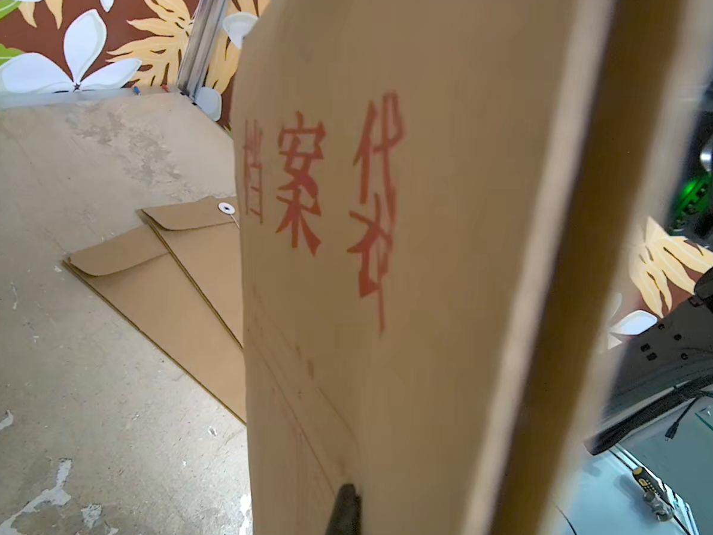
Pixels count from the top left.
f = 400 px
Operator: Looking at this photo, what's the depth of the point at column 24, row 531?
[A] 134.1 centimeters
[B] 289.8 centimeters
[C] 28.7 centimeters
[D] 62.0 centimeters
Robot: C
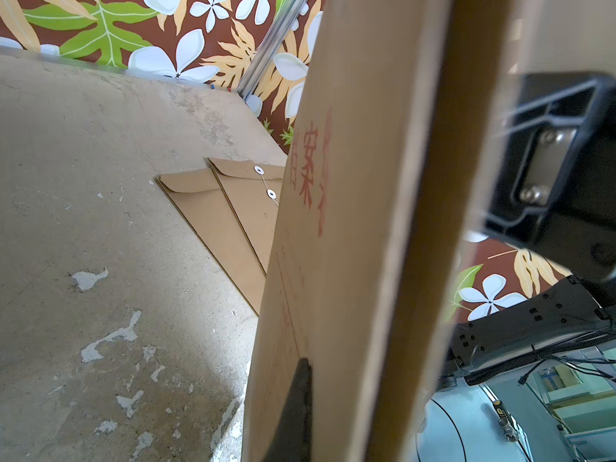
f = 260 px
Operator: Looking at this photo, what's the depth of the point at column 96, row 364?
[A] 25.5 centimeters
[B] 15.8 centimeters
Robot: A
